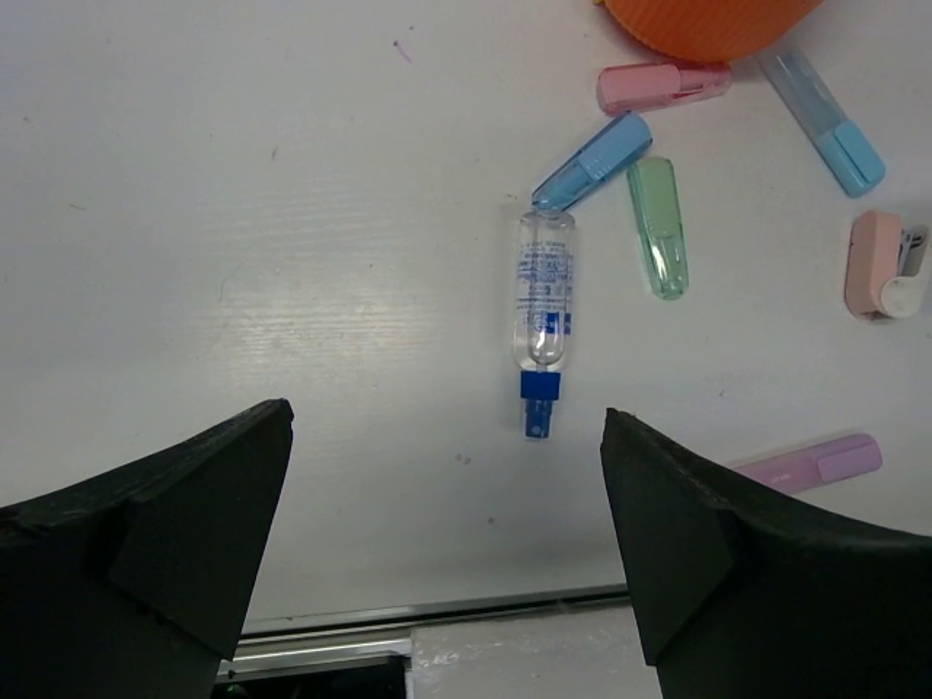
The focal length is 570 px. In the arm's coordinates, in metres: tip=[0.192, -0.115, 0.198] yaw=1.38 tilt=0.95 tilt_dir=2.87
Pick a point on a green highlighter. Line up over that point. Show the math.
Green highlighter: pixel (651, 181)
Spot straight below the gripper: (420, 404)
Offset right in the image ≈ 0.135 m
Offset up in the image ≈ 0.134 m
Image right, in the arm's axes = (cos(yaw), sin(yaw)) = (cos(1.38), sin(1.38)) = (0.190, 0.982)
Image up, in the arm's axes = (-sin(yaw), cos(yaw)) = (-0.982, 0.190)
Move = offset right × image right + offset up × image up = 0.135 × (0.190, 0.982) + 0.134 × (-0.982, 0.190) = (-0.106, 0.158) m
Target = tip + move = (0.192, -0.115) + (-0.106, 0.158) = (0.086, 0.043) m
Length of the move = √((-0.106)² + 0.158²) = 0.190 m
Already lined up (within 0.02 m)? 0.190 ≥ 0.02, so no
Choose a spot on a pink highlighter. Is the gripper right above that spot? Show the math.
Pink highlighter: pixel (645, 86)
Spot straight below the gripper: (420, 404)
Offset right in the image ≈ 0.131 m
Offset up in the image ≈ 0.191 m
Image right, in the arm's axes = (cos(yaw), sin(yaw)) = (cos(1.38), sin(1.38)) = (0.190, 0.982)
Image up, in the arm's axes = (-sin(yaw), cos(yaw)) = (-0.982, 0.190)
Move = offset right × image right + offset up × image up = 0.131 × (0.190, 0.982) + 0.191 × (-0.982, 0.190) = (-0.163, 0.165) m
Target = tip + move = (0.192, -0.115) + (-0.163, 0.165) = (0.029, 0.050) m
Length of the move = √((-0.163)² + 0.165²) = 0.232 m
Lined up (within 0.02 m)? 0.232 ≥ 0.02, so no
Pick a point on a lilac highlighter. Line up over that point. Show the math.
Lilac highlighter: pixel (846, 457)
Spot straight below the gripper: (420, 404)
Offset right in the image ≈ 0.261 m
Offset up in the image ≈ -0.031 m
Image right, in the arm's axes = (cos(yaw), sin(yaw)) = (cos(1.38), sin(1.38)) = (0.190, 0.982)
Image up, in the arm's axes = (-sin(yaw), cos(yaw)) = (-0.982, 0.190)
Move = offset right × image right + offset up × image up = 0.261 × (0.190, 0.982) + (-0.031) × (-0.982, 0.190) = (0.080, 0.250) m
Target = tip + move = (0.192, -0.115) + (0.080, 0.250) = (0.272, 0.135) m
Length of the move = √(0.080² + 0.250²) = 0.262 m
Already lined up (within 0.02 m)? 0.262 ≥ 0.02, so no
